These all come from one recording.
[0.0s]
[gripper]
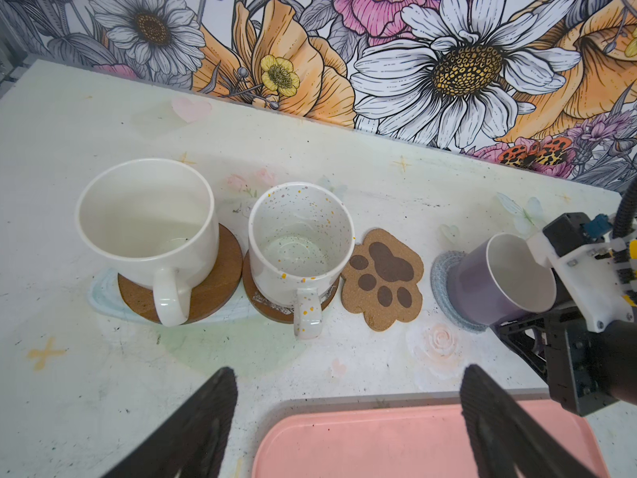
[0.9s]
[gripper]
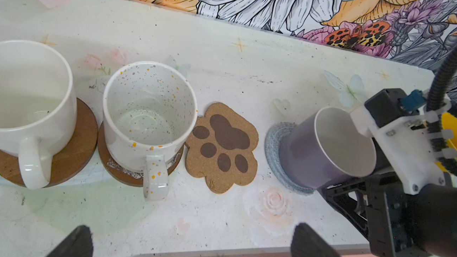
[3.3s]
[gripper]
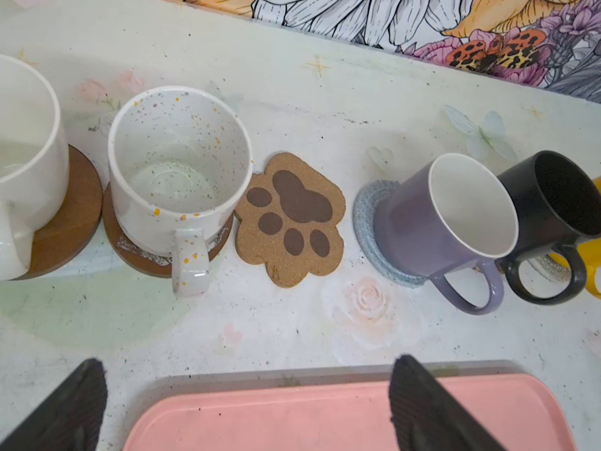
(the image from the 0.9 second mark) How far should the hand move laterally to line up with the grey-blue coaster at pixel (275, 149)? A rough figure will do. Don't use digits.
Right by one hundred twenty-eight millimetres

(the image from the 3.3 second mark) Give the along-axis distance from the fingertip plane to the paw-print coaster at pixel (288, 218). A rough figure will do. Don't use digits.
Two hundred twenty-three millimetres

